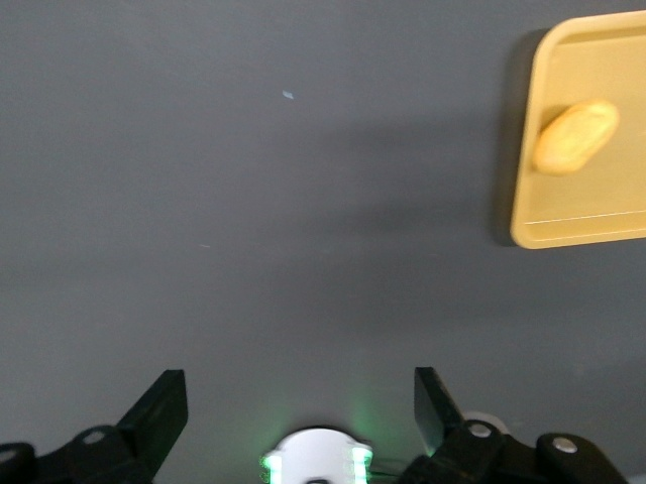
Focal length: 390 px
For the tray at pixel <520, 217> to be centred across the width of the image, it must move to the left.
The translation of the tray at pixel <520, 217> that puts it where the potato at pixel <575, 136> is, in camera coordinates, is 2.1 cm to the right, 7.9 cm up and 7.6 cm back.
